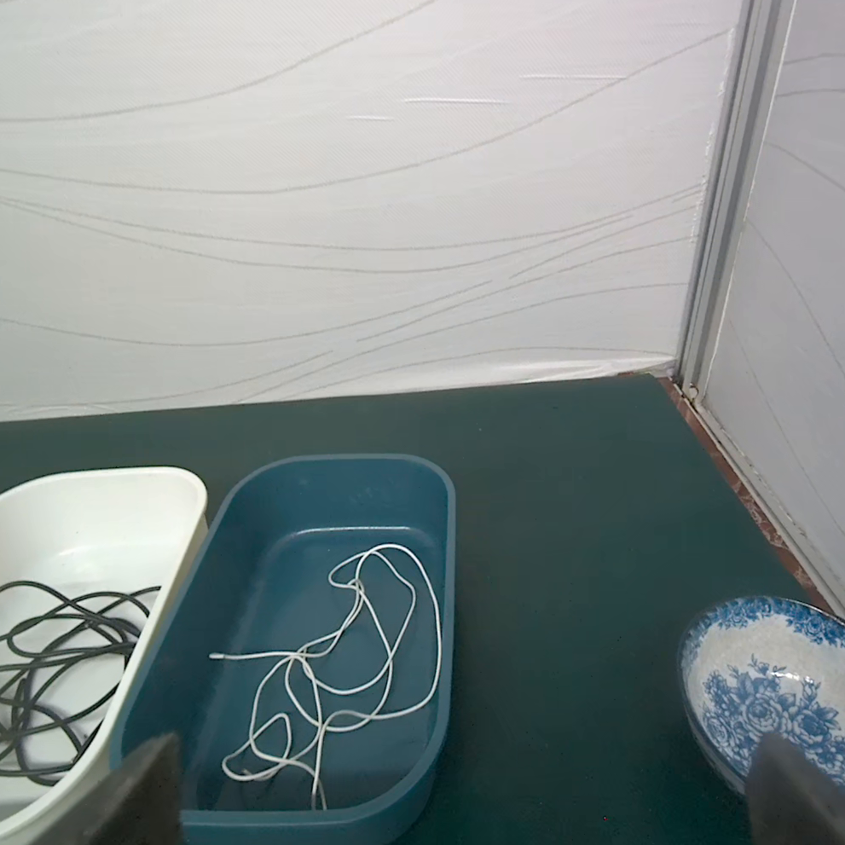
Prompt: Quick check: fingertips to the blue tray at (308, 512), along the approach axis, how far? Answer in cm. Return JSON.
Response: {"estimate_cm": 32}

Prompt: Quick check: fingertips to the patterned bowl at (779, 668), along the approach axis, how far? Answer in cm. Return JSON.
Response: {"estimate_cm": 18}

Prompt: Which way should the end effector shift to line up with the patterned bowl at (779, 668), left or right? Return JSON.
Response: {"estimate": "right"}

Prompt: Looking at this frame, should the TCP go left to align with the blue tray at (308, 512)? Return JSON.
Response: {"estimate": true}

